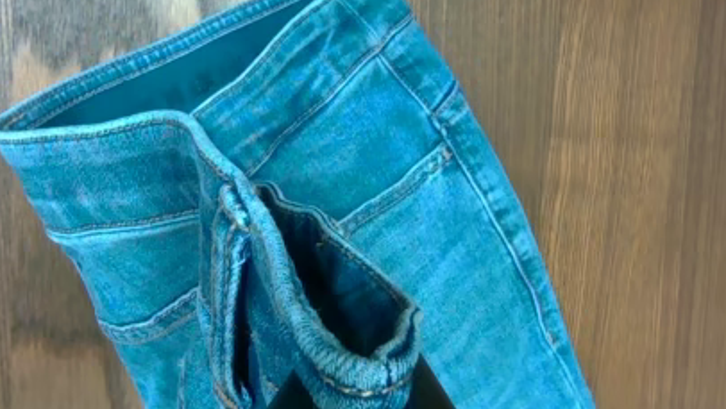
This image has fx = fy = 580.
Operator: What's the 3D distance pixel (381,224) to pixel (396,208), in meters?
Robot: approximately 0.011 meters
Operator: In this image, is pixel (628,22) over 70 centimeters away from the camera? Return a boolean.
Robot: false
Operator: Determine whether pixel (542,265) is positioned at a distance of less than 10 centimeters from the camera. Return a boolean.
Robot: false
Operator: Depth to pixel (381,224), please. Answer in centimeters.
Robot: approximately 29.4 centimeters
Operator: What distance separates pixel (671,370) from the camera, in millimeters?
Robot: approximately 401 millimeters
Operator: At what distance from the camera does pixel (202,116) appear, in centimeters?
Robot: approximately 25.1 centimeters
